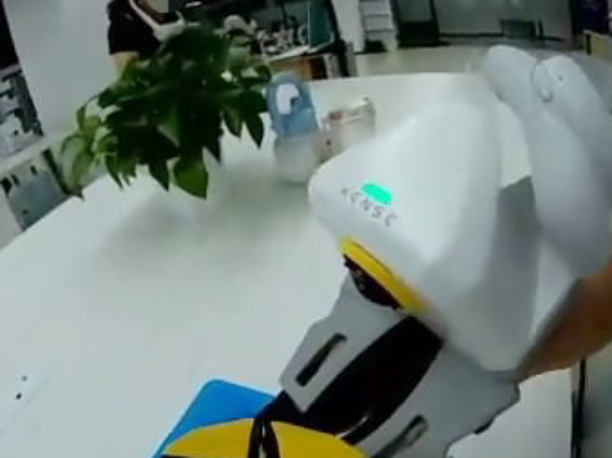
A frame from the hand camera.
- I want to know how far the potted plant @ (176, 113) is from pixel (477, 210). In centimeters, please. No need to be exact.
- 51 centimeters
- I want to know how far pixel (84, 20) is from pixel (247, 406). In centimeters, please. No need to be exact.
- 285 centimeters
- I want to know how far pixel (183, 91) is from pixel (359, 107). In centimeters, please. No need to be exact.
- 29 centimeters
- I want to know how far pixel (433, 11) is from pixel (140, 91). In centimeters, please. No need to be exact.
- 557 centimeters
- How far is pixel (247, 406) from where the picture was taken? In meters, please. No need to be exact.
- 0.30 meters
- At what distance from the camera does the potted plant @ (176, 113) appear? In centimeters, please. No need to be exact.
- 51 centimeters
